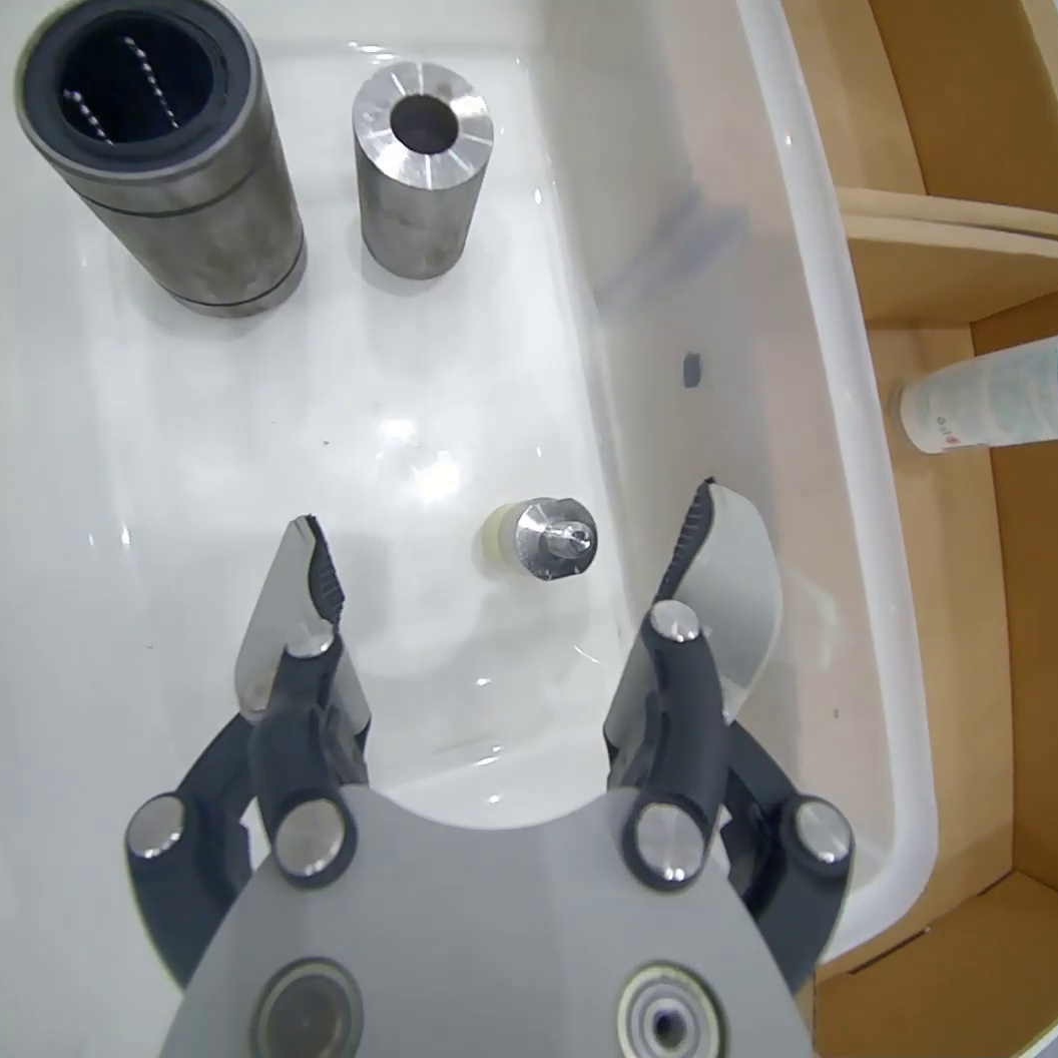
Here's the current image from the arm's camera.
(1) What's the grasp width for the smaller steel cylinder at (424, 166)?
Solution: About 3.8 cm
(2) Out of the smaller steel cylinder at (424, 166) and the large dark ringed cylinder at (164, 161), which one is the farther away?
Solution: The smaller steel cylinder
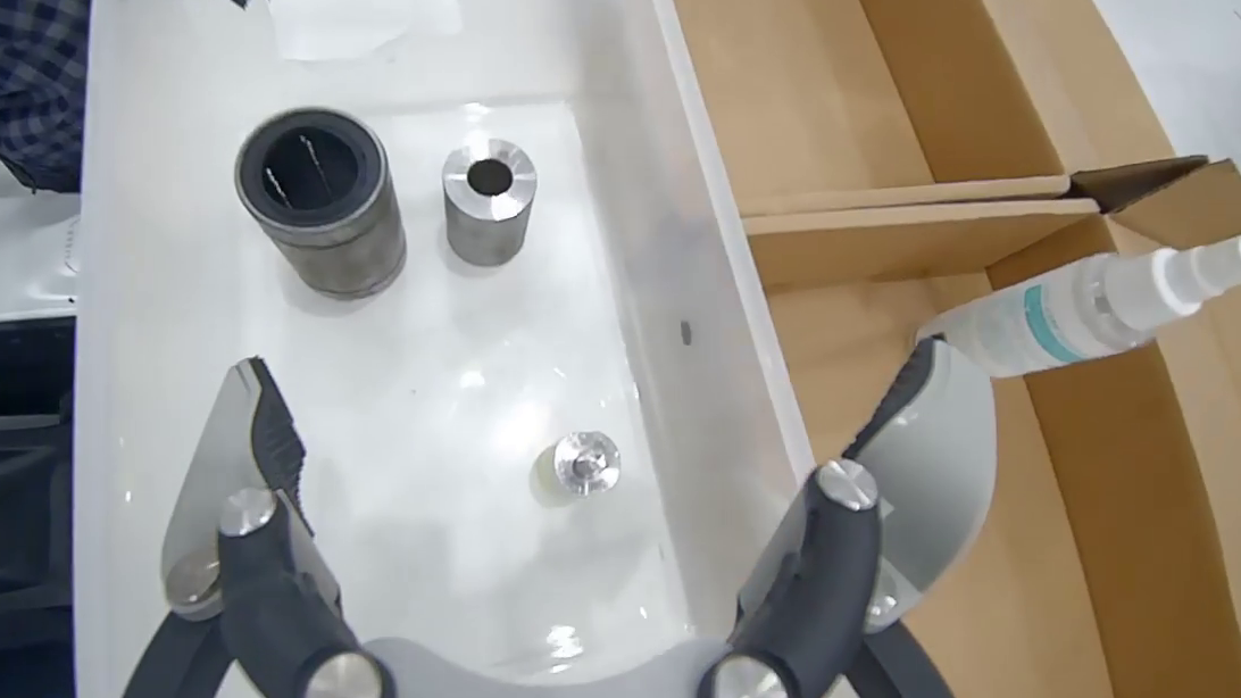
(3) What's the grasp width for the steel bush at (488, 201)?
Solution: About 3.6 cm
